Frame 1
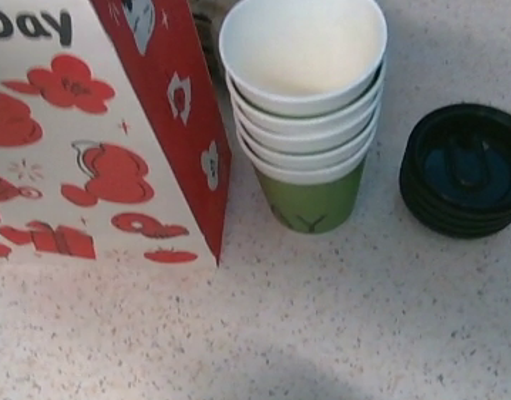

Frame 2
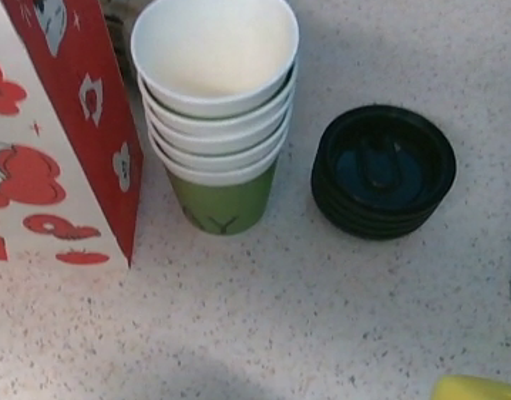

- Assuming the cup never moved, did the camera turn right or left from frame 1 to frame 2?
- Right
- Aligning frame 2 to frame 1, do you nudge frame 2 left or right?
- Right
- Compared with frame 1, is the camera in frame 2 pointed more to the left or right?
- Right
